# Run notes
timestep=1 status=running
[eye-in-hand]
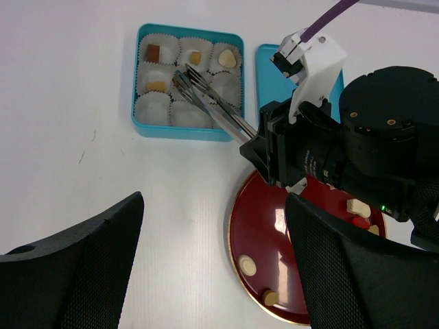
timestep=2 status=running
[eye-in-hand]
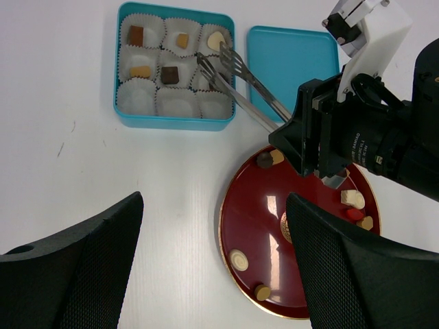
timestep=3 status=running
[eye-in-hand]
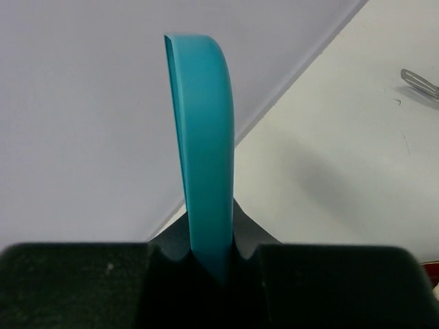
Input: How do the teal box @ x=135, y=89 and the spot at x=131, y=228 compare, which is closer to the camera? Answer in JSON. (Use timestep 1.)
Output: {"estimate": "spot at x=131, y=228"}
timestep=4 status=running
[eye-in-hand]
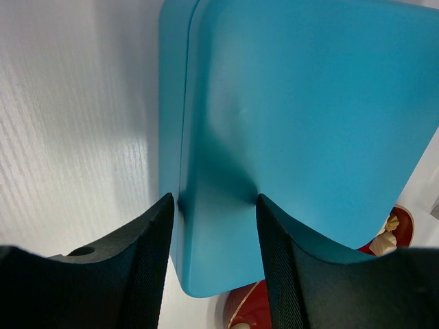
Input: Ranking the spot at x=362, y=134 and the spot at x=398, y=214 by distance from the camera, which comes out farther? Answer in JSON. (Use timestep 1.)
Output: {"estimate": "spot at x=398, y=214"}
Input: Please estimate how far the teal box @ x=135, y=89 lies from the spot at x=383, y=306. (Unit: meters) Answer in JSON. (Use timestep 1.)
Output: {"estimate_m": 0.451}
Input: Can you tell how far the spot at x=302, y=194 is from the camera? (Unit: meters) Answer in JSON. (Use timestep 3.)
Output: {"estimate_m": 0.419}
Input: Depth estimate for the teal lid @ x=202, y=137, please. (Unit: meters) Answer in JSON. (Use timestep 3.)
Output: {"estimate_m": 0.064}
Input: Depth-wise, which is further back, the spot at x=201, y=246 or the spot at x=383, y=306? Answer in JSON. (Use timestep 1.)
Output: {"estimate": "spot at x=201, y=246"}
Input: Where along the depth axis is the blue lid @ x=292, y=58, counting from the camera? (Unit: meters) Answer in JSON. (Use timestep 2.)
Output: {"estimate_m": 0.517}
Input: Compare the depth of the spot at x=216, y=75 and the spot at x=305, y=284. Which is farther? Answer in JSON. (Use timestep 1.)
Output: {"estimate": "spot at x=216, y=75"}
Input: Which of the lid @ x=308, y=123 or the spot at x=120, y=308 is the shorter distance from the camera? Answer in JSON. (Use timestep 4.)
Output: {"estimate": "spot at x=120, y=308"}
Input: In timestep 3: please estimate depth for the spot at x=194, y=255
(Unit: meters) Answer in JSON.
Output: {"estimate_m": 0.069}
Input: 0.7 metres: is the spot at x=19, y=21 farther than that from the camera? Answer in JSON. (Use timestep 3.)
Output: {"estimate": false}
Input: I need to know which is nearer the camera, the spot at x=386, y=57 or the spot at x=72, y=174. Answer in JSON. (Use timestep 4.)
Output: {"estimate": "spot at x=386, y=57"}
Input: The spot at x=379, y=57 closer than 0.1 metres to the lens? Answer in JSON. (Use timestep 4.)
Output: {"estimate": false}
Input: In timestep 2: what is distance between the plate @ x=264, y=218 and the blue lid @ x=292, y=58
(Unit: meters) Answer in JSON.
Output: {"estimate_m": 0.310}
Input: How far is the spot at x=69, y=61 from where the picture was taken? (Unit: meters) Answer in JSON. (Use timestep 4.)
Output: {"estimate_m": 0.136}
